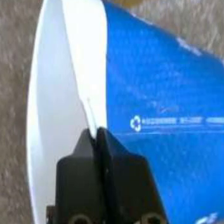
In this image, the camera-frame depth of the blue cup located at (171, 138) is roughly 14.5 cm.
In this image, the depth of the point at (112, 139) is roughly 13.5 cm.
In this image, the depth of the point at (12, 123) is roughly 19.1 cm.
